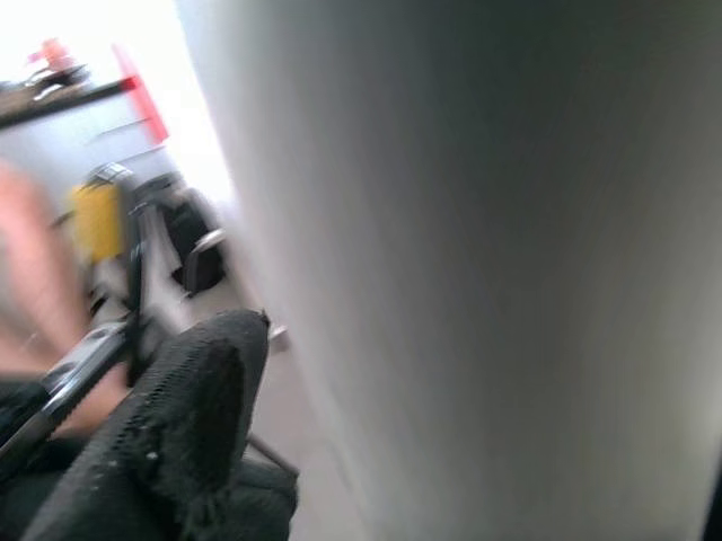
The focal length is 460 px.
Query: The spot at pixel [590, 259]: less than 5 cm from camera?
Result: No.
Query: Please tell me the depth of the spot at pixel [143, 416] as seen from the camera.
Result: 6.2 cm.
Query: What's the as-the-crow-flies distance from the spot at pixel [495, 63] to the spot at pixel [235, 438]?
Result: 8.1 cm.
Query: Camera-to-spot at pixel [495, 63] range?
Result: 8.6 cm.
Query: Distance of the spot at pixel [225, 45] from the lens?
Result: 8.0 cm.
